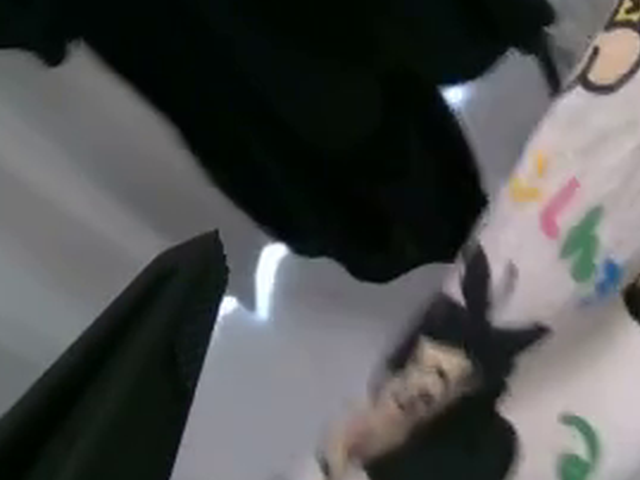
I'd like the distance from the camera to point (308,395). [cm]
135
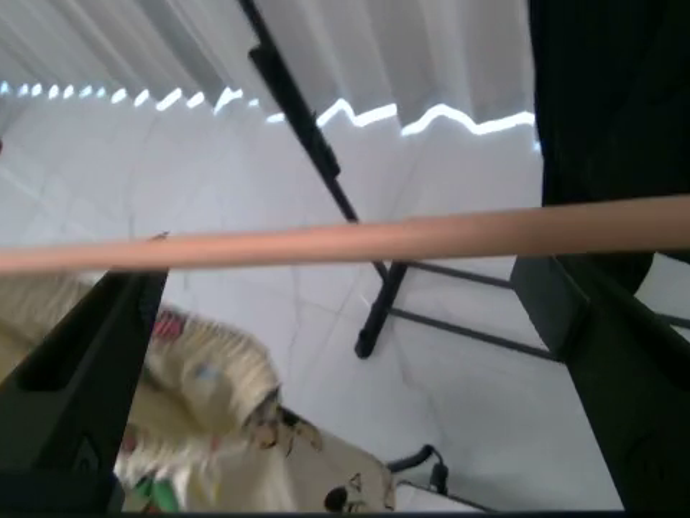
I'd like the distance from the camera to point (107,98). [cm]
212
